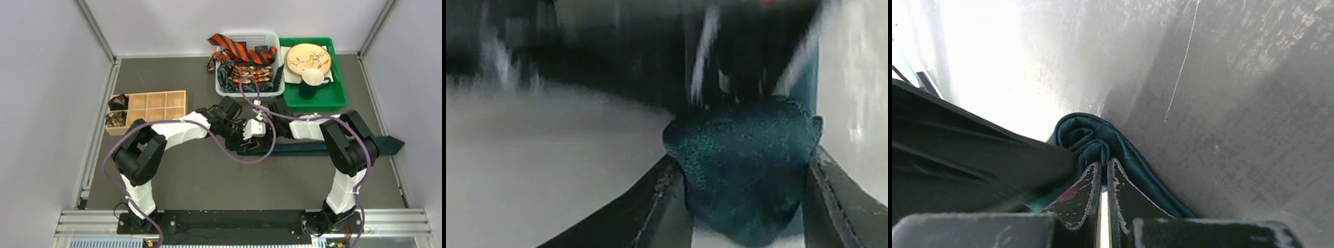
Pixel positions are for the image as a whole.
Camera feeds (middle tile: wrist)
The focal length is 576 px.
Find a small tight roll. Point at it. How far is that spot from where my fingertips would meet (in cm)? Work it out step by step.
Where the fingertips would meet: at (746, 159), depth ≈ 14.9 cm
Small tight roll: at (743, 174), depth ≈ 13.8 cm
Forward = object depth − fingertip depth = 13.8 − 14.9 = -1.1 cm
Right of the fingertips ≈ -0.1 cm
Down from the fingertips ≈ 0.2 cm
Straight-line distance = √(forward² + right² + down²) = √((-1.1)² + (-0.1)² + 0.2²) = 1.1 cm
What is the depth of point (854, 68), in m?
0.178
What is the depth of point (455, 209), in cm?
18.6
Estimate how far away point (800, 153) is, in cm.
13.8
